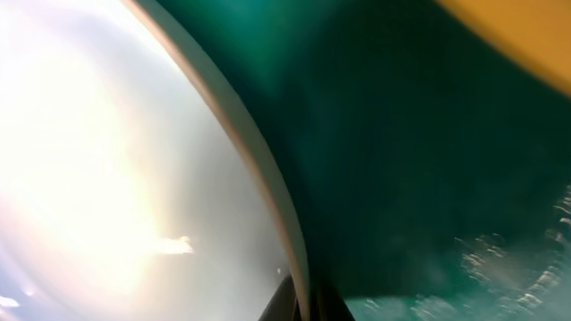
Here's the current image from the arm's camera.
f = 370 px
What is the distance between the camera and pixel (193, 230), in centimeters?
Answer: around 10.8 cm
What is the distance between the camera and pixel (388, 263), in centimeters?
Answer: around 8.8 cm
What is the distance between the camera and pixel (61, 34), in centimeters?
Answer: around 10.0 cm
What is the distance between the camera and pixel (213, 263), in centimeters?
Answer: around 11.0 cm
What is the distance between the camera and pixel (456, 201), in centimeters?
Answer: around 7.6 cm
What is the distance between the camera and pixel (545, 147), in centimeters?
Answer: around 6.5 cm
